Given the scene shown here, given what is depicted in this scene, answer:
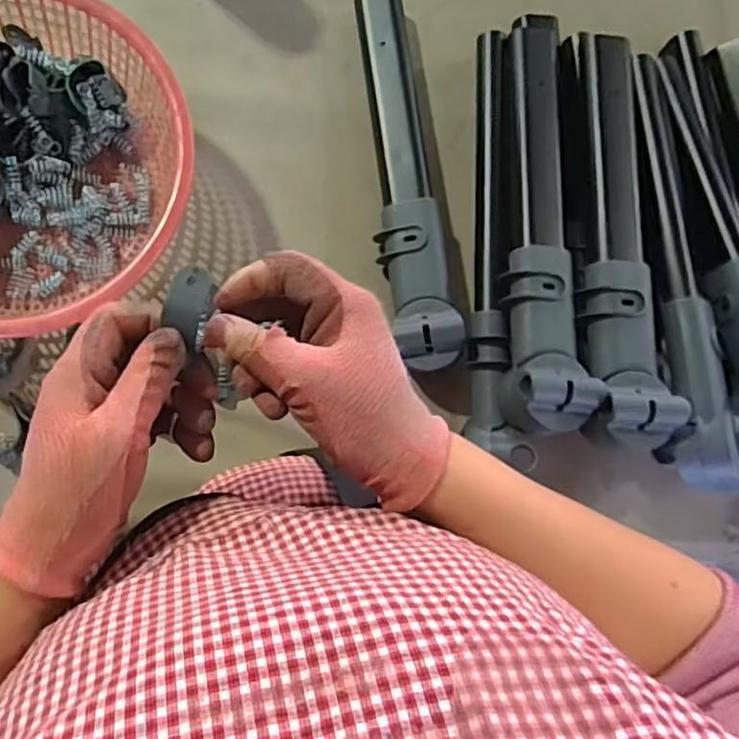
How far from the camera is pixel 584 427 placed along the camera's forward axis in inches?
22.40

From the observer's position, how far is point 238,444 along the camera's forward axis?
0.597 metres

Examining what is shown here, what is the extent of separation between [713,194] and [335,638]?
0.605 m

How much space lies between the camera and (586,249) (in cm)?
61.6

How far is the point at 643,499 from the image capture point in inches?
26.14

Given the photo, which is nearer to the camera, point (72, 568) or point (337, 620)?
point (337, 620)

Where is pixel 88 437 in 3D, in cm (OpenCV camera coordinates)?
(-12.8, 3.0, 27.1)

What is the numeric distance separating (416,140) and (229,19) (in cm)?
23.6

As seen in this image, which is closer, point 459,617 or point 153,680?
point 153,680

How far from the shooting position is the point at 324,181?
24.72 inches

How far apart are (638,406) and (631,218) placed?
0.583ft

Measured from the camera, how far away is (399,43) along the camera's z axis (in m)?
0.637

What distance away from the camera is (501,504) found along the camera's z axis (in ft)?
1.081

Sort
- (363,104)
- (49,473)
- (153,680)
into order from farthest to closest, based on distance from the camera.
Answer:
1. (363,104)
2. (49,473)
3. (153,680)

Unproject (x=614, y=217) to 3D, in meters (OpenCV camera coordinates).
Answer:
(0.213, -0.138, 0.598)

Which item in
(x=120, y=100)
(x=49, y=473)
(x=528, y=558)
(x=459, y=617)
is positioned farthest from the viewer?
(x=120, y=100)

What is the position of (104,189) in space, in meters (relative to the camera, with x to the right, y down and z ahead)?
(-0.253, -0.171, 0.564)

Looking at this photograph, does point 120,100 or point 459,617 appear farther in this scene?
point 120,100

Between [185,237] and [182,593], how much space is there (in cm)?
42.4

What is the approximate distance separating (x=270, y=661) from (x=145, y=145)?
52.2 cm

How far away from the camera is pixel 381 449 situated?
0.301 meters

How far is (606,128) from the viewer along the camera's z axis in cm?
61.8

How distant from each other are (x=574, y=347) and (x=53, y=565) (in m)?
0.447
